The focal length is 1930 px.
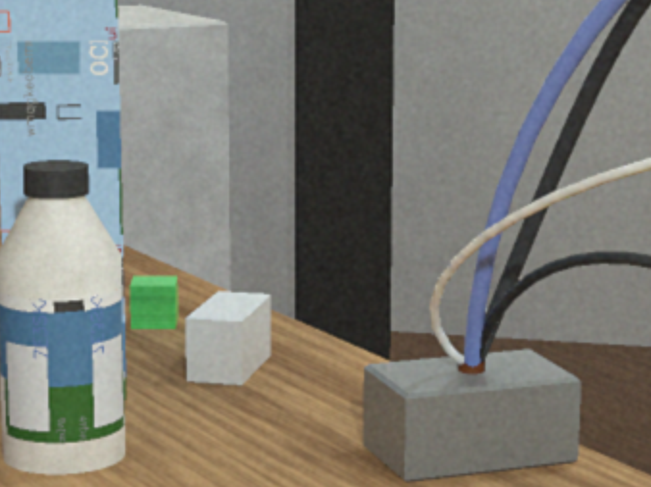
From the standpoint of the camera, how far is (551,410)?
35.40 inches

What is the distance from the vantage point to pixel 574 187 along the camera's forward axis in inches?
29.19

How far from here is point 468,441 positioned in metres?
0.888

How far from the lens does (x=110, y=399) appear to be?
0.902m

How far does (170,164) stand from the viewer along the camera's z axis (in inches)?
100.42

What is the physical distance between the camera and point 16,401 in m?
0.895

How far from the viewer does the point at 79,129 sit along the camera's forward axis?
0.976 meters

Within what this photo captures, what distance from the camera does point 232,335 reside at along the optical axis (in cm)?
103.1
